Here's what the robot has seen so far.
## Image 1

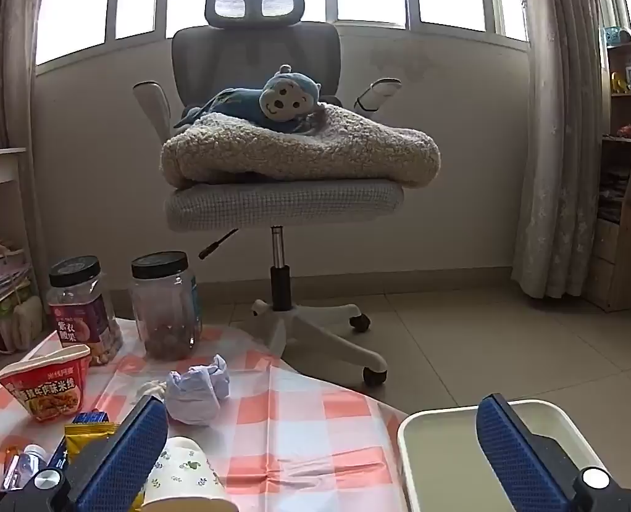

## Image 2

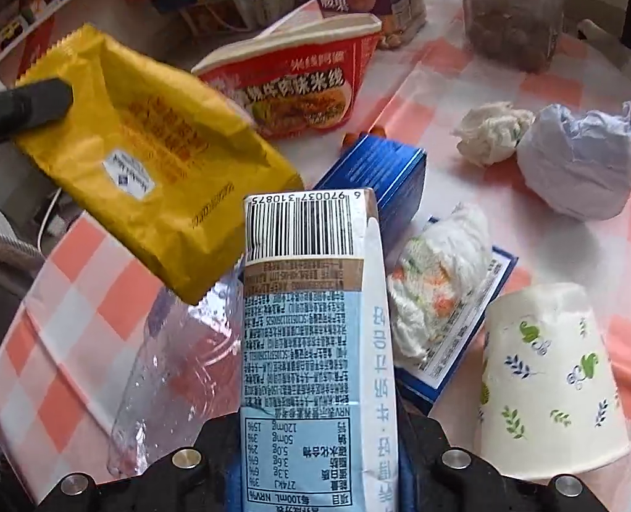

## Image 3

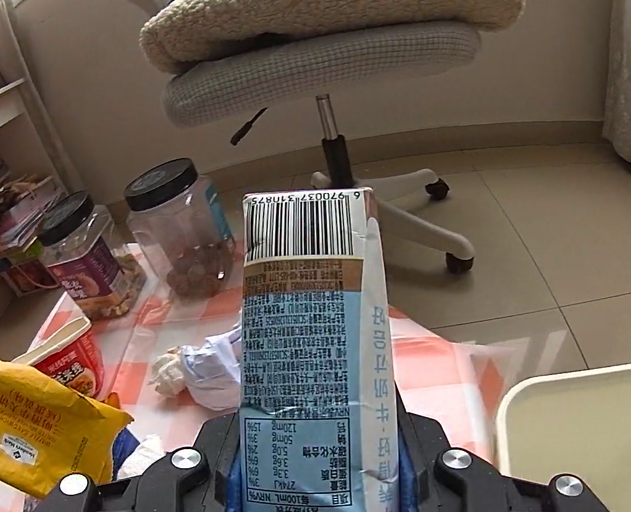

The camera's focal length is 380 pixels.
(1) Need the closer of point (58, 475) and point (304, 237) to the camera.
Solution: Looks like point (304, 237).
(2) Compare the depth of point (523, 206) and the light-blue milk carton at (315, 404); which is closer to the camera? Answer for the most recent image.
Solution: The closer one is the light-blue milk carton at (315, 404).
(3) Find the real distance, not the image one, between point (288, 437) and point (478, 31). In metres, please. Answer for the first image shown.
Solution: Roughly 1.64 meters in a straight line.
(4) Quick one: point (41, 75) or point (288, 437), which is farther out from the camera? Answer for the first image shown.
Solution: Point (41, 75).
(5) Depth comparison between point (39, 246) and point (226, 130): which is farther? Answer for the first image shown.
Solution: I'd go with point (39, 246).
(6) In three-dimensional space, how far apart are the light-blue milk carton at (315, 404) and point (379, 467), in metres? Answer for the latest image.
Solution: 0.02 meters or so.
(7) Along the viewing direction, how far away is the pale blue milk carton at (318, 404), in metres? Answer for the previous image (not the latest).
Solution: Roughly 0.08 meters.
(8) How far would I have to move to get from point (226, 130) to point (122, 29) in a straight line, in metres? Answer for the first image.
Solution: I get 1.09 meters.
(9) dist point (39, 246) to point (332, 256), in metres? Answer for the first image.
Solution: About 1.21 meters, straight-line.
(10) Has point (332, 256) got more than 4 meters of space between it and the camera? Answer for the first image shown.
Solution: No
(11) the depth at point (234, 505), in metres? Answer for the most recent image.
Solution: I'd estimate 0.07 meters.
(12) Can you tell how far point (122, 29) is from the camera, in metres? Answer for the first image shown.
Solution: About 1.21 meters.
